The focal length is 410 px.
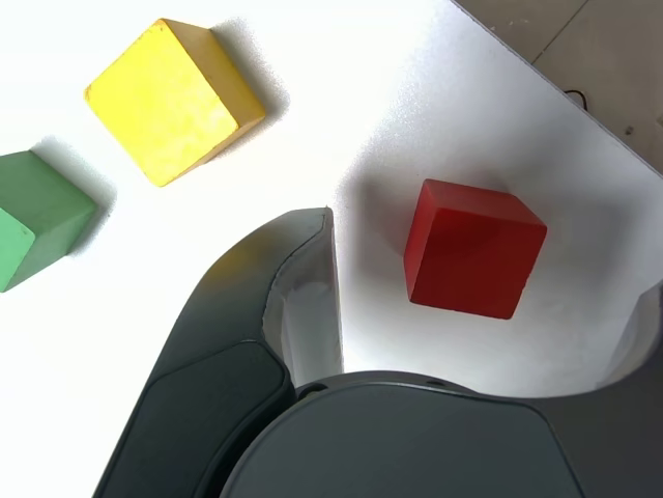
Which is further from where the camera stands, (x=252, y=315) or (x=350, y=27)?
(x=350, y=27)

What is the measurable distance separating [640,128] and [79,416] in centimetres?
101.4

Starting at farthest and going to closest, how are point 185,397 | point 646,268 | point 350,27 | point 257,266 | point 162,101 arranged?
point 646,268, point 350,27, point 162,101, point 257,266, point 185,397

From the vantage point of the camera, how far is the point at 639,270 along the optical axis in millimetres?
182

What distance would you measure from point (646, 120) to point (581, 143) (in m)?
0.85

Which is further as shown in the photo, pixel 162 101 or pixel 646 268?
pixel 646 268

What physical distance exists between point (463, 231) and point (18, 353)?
0.27 meters

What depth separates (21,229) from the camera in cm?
16.0

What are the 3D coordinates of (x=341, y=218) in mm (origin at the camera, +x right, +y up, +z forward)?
(6, 14, 186)

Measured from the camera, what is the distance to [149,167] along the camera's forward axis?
0.14 m

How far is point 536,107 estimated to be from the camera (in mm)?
159

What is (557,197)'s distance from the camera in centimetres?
17.2

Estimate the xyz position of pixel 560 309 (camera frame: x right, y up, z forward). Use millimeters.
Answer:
(112, -29, 194)

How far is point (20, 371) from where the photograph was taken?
0.817 feet

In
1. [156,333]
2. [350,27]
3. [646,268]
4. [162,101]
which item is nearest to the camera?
[162,101]

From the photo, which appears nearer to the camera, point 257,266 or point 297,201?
point 257,266

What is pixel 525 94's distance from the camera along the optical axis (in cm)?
15.7

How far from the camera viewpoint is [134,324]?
224 mm

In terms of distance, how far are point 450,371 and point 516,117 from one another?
0.427 ft

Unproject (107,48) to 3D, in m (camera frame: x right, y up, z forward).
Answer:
(-0.092, 0.083, 0.166)

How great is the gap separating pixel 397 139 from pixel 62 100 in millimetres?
148

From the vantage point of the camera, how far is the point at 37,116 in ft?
0.59

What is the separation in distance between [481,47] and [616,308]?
5.39 inches
